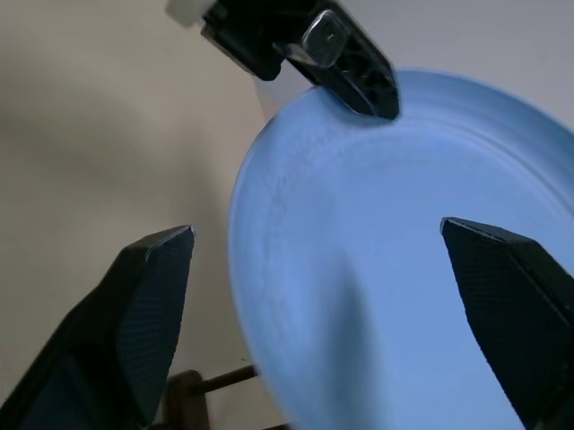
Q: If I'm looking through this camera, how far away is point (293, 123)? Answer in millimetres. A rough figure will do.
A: From where the picture was taken, point (293, 123) is about 155 mm away.
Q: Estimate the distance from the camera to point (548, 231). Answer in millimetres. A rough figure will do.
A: Point (548, 231) lies at roughly 171 mm from the camera.
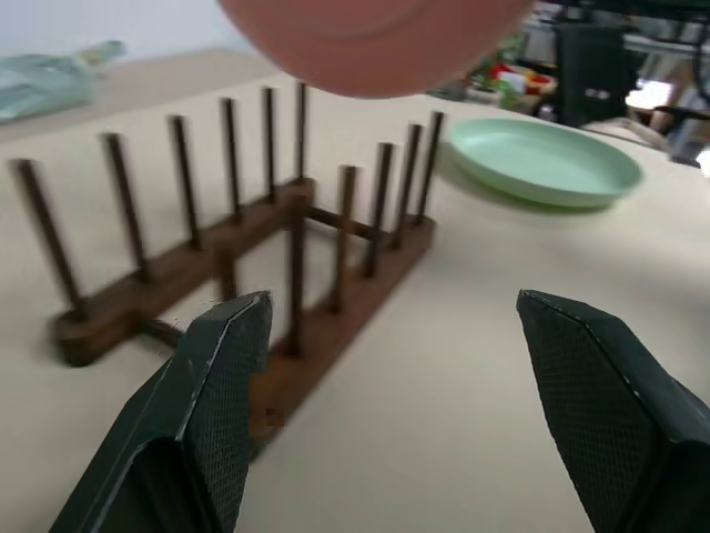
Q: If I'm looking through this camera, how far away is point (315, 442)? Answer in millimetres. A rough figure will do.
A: From where the picture was taken, point (315, 442) is about 180 mm away.
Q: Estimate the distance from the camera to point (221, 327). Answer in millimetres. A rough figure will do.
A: Point (221, 327) lies at roughly 77 mm from the camera.
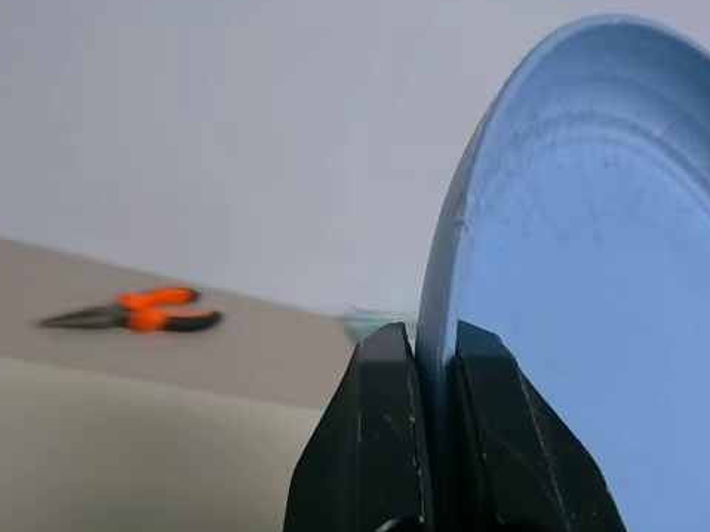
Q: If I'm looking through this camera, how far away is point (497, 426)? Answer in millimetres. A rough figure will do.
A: From where the picture was taken, point (497, 426) is about 68 mm away.
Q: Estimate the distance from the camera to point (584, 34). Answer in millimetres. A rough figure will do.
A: Point (584, 34) lies at roughly 142 mm from the camera.
